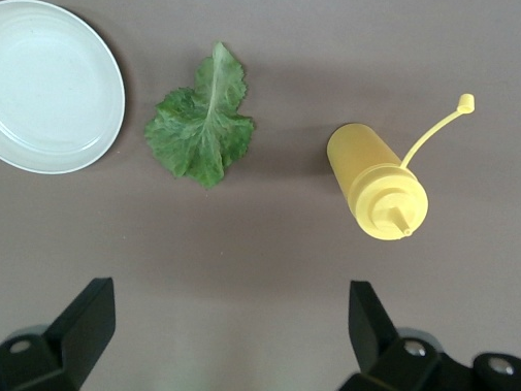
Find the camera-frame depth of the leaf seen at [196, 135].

From the viewpoint of this photo, the leaf seen at [196, 135] is 470 mm away.

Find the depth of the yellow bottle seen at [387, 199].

From the viewpoint of this photo, the yellow bottle seen at [387, 199] is 325 mm away.

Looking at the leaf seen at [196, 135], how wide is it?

Side to side, the width of the leaf seen at [196, 135] is about 143 mm.

